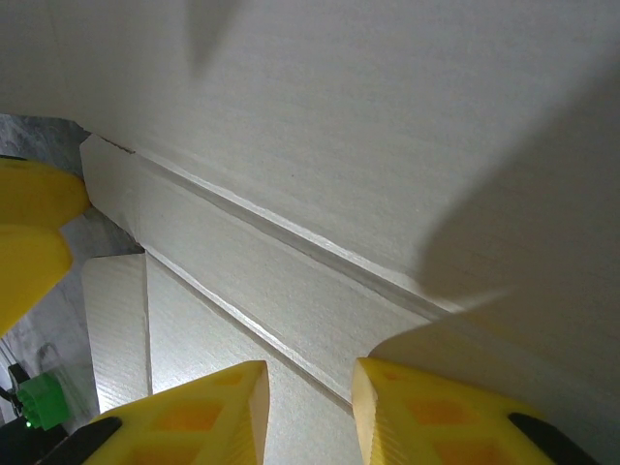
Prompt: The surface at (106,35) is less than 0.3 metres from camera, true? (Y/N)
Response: Y

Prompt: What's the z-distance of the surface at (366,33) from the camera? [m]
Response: about 0.073 metres

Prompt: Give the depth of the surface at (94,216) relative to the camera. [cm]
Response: about 18.1 centimetres

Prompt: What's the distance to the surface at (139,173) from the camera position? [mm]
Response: about 143 millimetres

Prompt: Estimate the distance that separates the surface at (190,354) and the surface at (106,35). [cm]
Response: about 12.3 centimetres

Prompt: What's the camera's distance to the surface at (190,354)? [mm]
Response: about 151 millimetres

